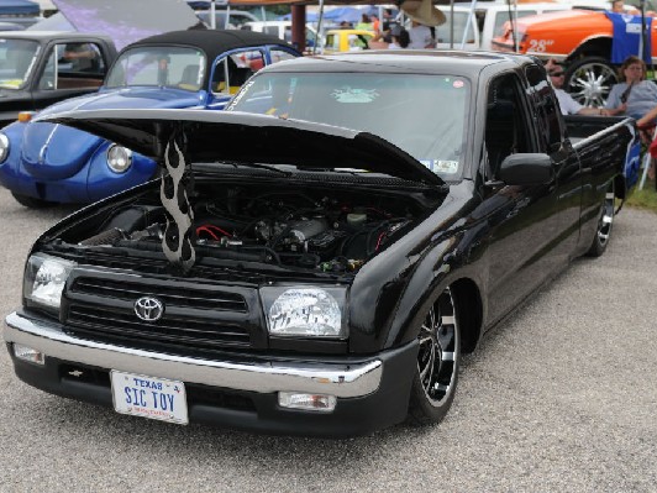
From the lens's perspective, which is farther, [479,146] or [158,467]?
[479,146]

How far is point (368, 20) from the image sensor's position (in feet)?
85.5

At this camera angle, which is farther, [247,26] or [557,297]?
[247,26]

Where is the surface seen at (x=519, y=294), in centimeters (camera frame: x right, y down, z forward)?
(101, 25, 475)

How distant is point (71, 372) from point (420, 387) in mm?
1392

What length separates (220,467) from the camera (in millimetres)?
3479

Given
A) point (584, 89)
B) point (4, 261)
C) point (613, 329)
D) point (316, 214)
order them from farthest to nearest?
point (584, 89)
point (4, 261)
point (613, 329)
point (316, 214)

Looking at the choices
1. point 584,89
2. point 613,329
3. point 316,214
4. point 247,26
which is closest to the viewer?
point 316,214

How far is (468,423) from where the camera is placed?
3.90 m

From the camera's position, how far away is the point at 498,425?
3.87m

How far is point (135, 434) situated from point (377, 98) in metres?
2.03

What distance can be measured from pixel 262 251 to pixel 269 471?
33.7 inches

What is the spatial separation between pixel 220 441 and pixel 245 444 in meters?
0.10

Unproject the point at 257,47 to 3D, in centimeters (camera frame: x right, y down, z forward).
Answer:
(-73, -206, 933)

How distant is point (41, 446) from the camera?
12.1 ft

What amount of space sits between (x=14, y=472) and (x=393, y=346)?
60.3 inches

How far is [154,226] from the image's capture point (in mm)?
4200

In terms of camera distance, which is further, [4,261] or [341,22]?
[341,22]

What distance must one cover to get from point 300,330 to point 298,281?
0.60ft

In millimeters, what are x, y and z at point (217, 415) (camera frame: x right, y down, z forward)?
(-404, 619, 3295)

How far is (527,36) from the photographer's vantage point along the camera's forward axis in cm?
1431

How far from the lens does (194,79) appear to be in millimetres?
8635

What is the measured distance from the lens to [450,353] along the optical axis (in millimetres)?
3935
